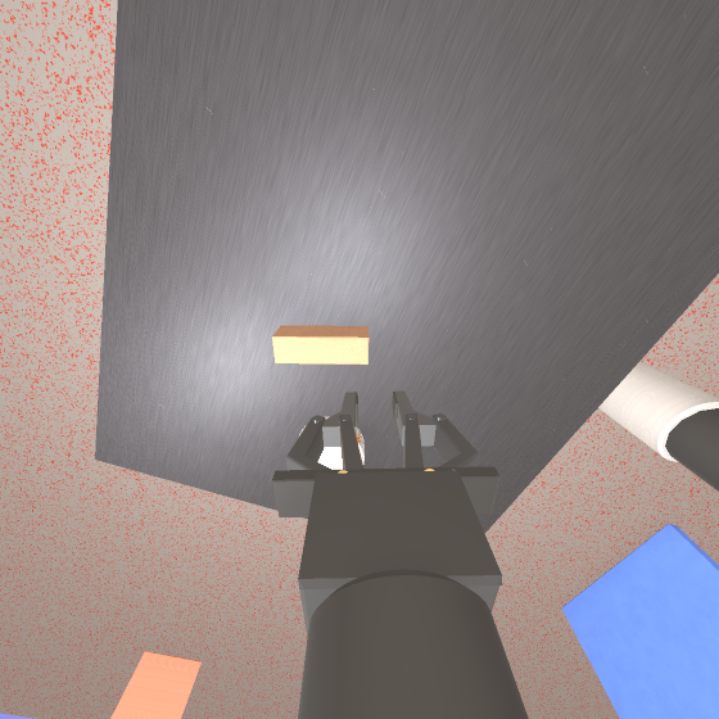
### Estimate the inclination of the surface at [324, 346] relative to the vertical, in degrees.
90

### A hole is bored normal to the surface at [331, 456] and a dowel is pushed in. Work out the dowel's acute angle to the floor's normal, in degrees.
0

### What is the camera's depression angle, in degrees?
66

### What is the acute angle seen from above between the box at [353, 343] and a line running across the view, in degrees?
1

